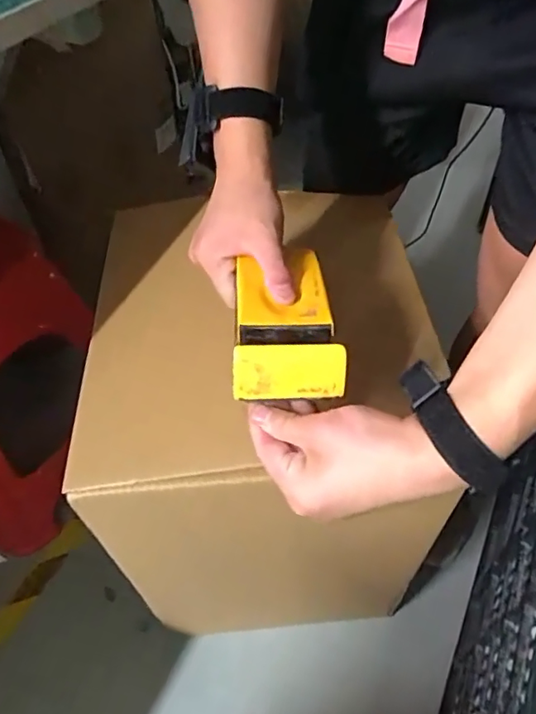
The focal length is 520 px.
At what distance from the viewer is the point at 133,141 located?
109.2 cm

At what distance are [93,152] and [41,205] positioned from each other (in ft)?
0.55

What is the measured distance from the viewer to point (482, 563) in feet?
2.73

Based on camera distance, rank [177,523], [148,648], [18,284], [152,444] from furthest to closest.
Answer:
[148,648] → [18,284] → [177,523] → [152,444]

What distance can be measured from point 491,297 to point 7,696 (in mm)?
854

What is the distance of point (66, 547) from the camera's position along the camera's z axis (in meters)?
0.88

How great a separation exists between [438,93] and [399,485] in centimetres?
40.2

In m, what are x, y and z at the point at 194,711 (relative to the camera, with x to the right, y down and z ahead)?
(-0.101, 0.492, 0.729)

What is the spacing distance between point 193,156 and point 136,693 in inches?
29.09

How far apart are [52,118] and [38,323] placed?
1.423 feet

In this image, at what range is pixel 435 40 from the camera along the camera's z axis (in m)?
0.47

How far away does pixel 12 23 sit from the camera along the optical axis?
1.302 ft

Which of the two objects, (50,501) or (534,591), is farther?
(50,501)

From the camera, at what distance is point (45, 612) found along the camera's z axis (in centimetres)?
82.5

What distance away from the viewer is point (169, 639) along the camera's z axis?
79.6cm

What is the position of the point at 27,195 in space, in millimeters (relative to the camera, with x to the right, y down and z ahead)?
(-421, -283, 908)

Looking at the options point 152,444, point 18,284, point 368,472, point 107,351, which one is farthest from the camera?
point 18,284

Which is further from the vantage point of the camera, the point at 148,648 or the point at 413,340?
the point at 148,648

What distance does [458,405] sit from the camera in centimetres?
28.9

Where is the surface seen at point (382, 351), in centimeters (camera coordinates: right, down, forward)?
(11.0, -0.6, 49.6)

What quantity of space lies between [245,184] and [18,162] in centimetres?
65.9

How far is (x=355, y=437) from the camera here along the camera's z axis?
304 millimetres

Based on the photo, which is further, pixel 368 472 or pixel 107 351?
pixel 107 351
